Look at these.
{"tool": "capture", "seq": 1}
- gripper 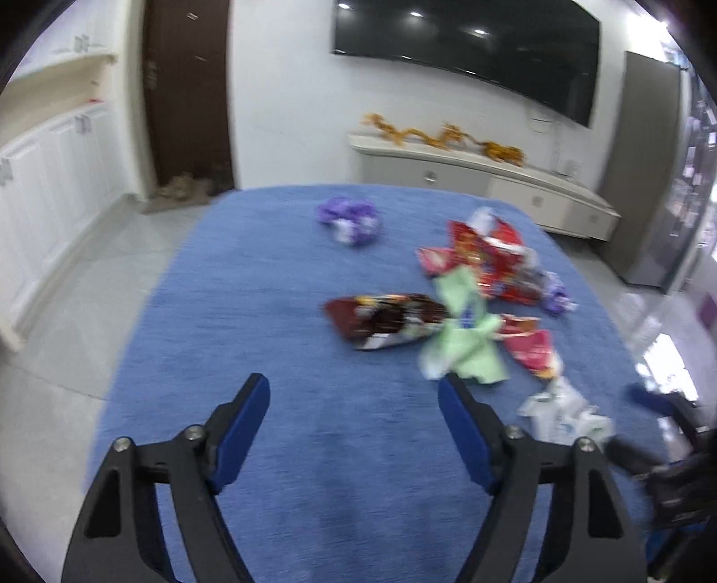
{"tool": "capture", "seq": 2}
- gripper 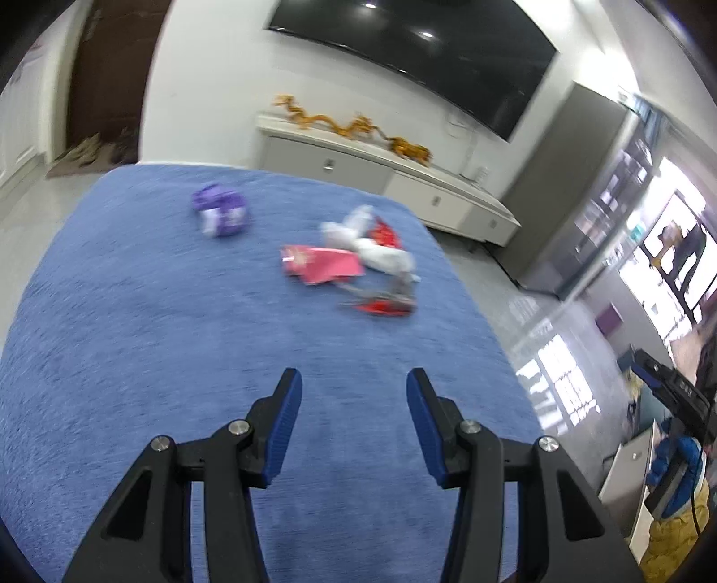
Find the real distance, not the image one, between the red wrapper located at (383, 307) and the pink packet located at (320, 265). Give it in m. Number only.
0.079

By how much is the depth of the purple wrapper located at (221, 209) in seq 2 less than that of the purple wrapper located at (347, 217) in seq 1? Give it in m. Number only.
0.054

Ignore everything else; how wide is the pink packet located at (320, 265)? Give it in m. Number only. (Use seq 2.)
0.038

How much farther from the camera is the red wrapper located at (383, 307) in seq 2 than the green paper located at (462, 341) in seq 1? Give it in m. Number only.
0.084

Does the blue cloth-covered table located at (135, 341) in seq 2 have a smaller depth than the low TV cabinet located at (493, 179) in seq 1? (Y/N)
Y

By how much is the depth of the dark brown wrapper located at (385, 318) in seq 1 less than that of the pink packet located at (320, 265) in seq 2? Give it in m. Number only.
0.057

